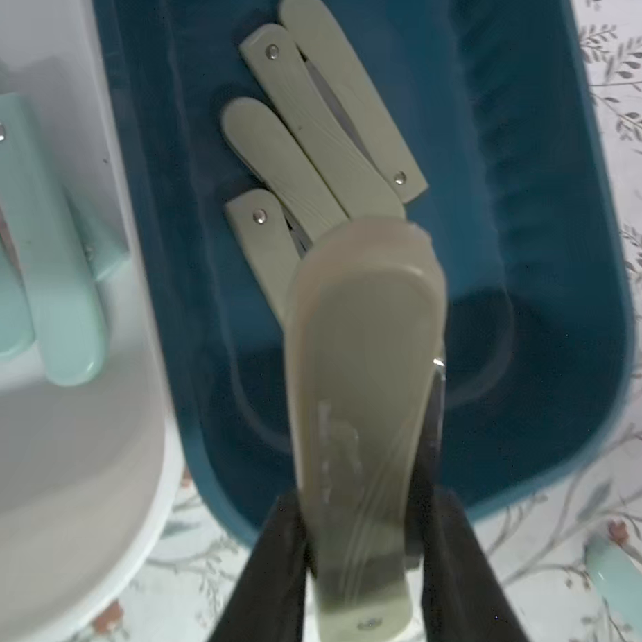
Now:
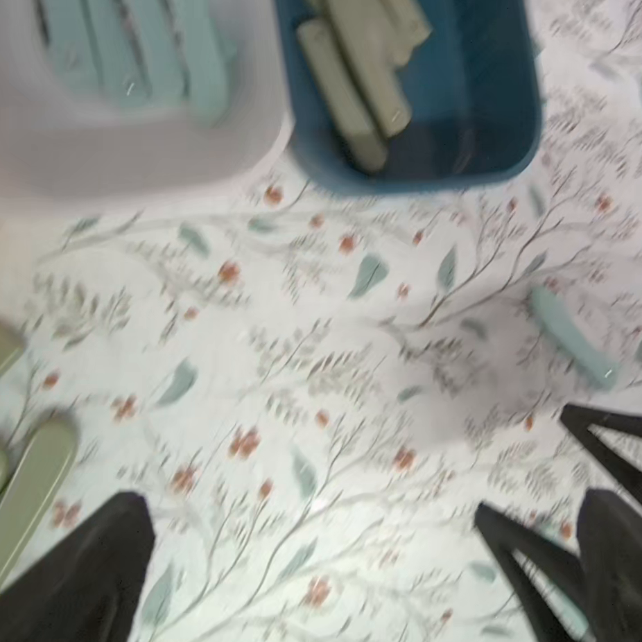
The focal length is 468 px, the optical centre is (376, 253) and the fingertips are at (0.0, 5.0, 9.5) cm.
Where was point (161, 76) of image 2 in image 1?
out of view
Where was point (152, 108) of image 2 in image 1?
out of view
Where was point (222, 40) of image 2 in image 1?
[94, 242]
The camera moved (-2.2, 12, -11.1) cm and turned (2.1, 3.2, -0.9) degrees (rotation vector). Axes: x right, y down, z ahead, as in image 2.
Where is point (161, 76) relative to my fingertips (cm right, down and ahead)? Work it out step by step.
In image 1: out of view, so can't triangulate
Depth by eye: about 25.8 cm
Right of the camera: about -11.9 cm
Down from the camera: about -9.2 cm
From the fingertips = (right, down, depth) - fingertips = (-11.9, -9.2, 25.8) - (0.0, 5.0, 9.5) = (-11.9, -14.2, 16.3) cm
If I closed now, would that point be between the fingertips? no
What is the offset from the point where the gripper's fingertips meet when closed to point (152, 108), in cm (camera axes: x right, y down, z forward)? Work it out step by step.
In image 1: out of view, so can't triangulate
Depth by eye: about 26.3 cm
Right of the camera: about -12.5 cm
Down from the camera: about -7.7 cm
From the fingertips = (right, down, depth) - fingertips = (-12.5, -7.7, 26.3) - (0.0, 5.0, 9.5) = (-12.5, -12.7, 16.8) cm
If I closed now, would that point be between the fingertips? no
